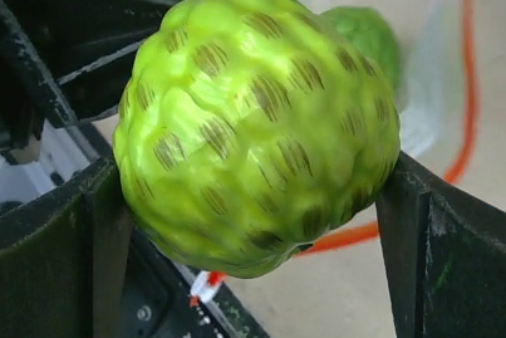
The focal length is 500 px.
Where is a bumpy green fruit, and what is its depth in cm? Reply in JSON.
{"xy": [259, 127], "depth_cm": 10.0}
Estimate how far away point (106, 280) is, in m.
0.115
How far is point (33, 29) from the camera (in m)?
0.156
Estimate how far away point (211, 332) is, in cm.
43.2
